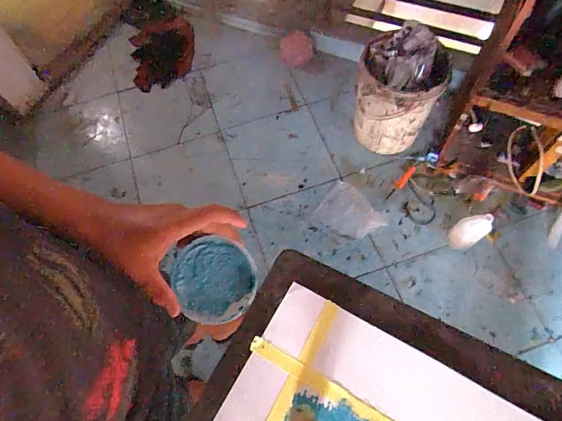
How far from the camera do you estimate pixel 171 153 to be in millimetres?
1596

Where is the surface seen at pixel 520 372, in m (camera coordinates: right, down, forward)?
(0.312, 0.212, 0.480)

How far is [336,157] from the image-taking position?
1.49 m

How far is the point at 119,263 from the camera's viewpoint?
34.4 centimetres

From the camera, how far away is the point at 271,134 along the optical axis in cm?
159.3

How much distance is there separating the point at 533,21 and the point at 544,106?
0.25 m

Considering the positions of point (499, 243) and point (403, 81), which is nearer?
point (403, 81)

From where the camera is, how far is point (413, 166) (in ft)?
4.60

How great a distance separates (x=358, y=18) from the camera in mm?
1643

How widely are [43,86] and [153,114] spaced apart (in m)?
0.48

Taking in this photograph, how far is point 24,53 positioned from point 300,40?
1.20 meters

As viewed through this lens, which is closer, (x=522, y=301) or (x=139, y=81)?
(x=522, y=301)

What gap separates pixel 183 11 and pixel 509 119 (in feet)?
5.25

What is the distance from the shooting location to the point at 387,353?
50.1 cm

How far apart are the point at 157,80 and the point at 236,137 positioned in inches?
21.21

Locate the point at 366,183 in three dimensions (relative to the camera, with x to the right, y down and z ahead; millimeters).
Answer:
(335, -105, 1440)

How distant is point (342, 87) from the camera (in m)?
1.48

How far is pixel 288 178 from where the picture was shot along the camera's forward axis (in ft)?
4.91

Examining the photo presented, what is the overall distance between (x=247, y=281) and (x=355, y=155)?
116.4 centimetres

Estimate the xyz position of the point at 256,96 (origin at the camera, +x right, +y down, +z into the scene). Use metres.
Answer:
(-0.116, -0.541, 1.744)

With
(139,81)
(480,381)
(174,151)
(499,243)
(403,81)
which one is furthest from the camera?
(139,81)

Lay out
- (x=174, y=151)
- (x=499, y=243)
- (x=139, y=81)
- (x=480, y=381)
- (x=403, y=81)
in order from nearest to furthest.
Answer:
1. (x=480, y=381)
2. (x=403, y=81)
3. (x=499, y=243)
4. (x=174, y=151)
5. (x=139, y=81)

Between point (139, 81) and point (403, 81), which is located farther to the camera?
point (139, 81)
